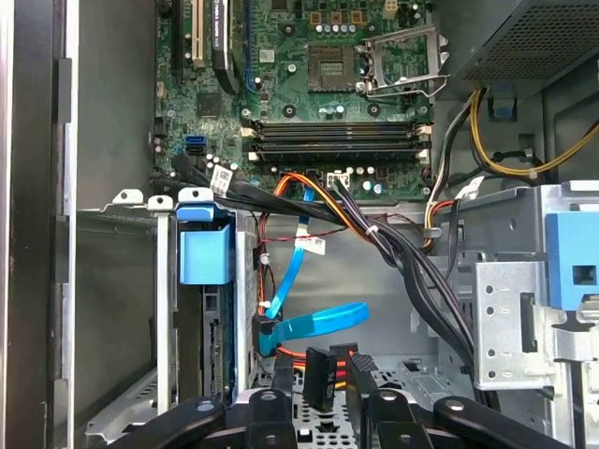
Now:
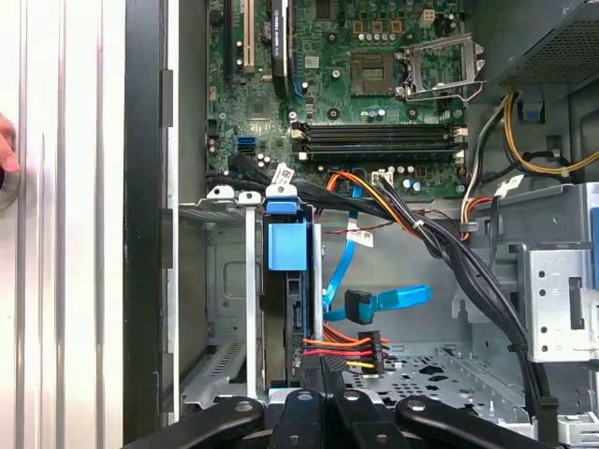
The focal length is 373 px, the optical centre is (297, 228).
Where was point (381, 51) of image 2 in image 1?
[341, 44]
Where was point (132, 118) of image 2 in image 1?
[21, 112]
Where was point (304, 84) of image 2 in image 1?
[257, 79]
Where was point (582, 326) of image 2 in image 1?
[535, 349]
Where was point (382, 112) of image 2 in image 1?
[341, 109]
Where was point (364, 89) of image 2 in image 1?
[322, 84]
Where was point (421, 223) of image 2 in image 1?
[375, 228]
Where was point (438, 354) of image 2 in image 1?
[400, 369]
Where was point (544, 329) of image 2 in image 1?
[491, 352]
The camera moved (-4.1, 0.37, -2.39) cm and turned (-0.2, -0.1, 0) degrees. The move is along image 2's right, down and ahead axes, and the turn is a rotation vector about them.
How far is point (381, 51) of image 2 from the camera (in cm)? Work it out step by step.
In image 1: (341, 44)
Lens distortion: small
Without the rotation = (341, 44) rotated by (0.2, 0.1, 0) degrees = (342, 42)
Shift in x = 342 - 381 = -39 px
Pixels from centre = 342 - 297 = 45 px
Depth = (focal length * move right - pixels from centre * move ahead) / shift = (373 * (-4.1) - 45 * (-2.39)) / (-39) = (-1529.3 - (-107.55)) / (-39) = -1421.75 / (-39) = 36.5 cm
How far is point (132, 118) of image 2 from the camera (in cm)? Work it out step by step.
In image 1: (21, 112)
Lens distortion: small
Without the rotation = (21, 112) rotated by (0.2, 0.1, 0) degrees = (22, 111)
Shift in x = 22 - 132 = -110 px
Pixels from centre = 22 - 297 = -275 px
Depth = (focal length * move right - pixels from centre * move ahead) / shift = (373 * (-4.1) - (-275) * (-2.39)) / (-110) = (-1529.3 - 657.25) / (-110) = -2186.55 / (-110) = 19.9 cm
